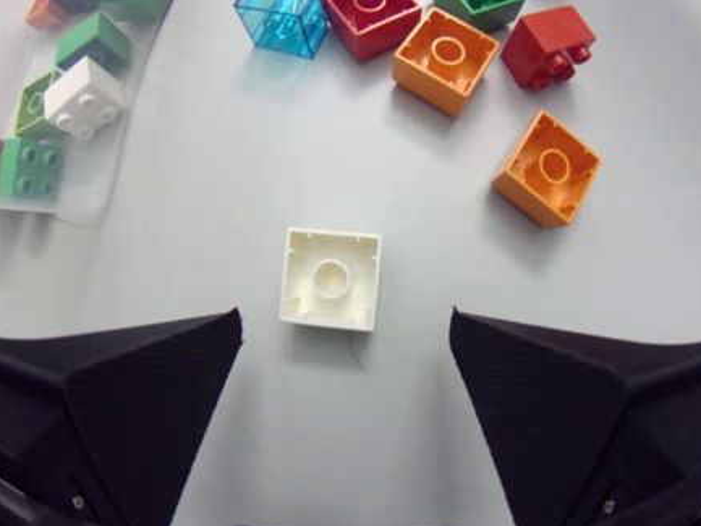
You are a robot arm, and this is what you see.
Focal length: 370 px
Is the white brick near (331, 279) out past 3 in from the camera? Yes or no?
Yes.
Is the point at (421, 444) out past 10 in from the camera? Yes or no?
No.
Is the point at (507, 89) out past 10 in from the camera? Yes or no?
No.
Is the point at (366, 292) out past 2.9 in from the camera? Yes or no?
Yes.
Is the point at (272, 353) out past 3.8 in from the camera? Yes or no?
Yes.
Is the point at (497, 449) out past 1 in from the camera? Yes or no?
Yes.
